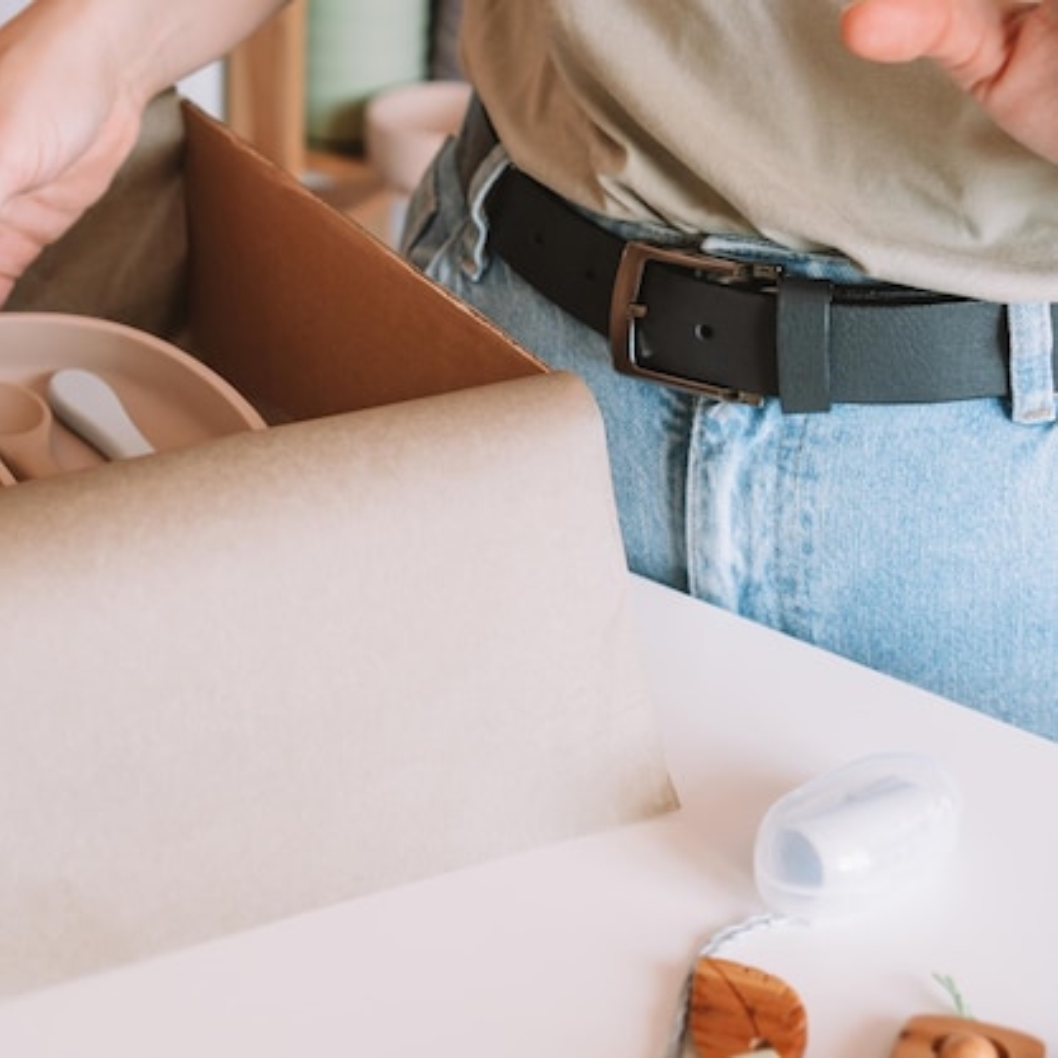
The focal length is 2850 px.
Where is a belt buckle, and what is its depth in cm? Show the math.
Position in the image: (638, 310)
Opposite edges: (645, 244), (688, 391)
Size in pixels = √((688 − 645)² + (391 − 244)²) = 153 px
Real size ≈ 6.0 cm
Distance = focal length × real size ÷ size in pixels = 2850 × 6.0 ÷ 153 = 111.8 cm
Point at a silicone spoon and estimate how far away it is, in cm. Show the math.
Position in the image: (95, 414)
Opposite edges: (54, 374), (143, 455)
Size in pixels = √((143 − 54)² + (455 − 374)²) = 120 px
Real size ≈ 4.6 cm
Distance = focal length × real size ÷ size in pixels = 2850 × 4.6 ÷ 120 = 109.2 cm
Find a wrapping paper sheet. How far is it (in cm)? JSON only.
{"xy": [199, 696], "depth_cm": 88.1}
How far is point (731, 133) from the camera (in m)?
1.07
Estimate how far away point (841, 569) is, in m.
1.11
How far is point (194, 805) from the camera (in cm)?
89.0
